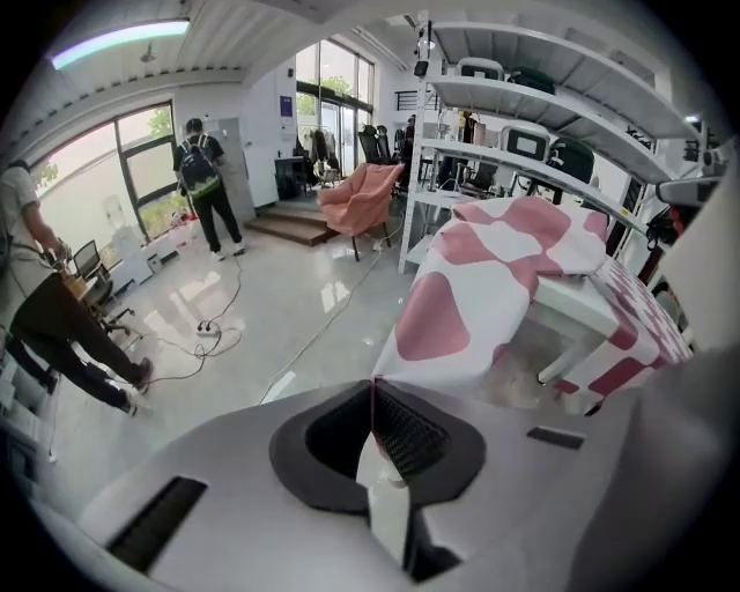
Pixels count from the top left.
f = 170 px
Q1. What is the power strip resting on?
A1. The power strip is resting on the shiny floor.

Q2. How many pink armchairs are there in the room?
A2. There is one pink armchair.

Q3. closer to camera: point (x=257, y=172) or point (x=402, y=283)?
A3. Point (x=402, y=283).

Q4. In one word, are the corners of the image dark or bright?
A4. Dark

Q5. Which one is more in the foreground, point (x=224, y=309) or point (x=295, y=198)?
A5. Point (x=224, y=309).

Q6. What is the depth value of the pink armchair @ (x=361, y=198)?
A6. 1.34 m.

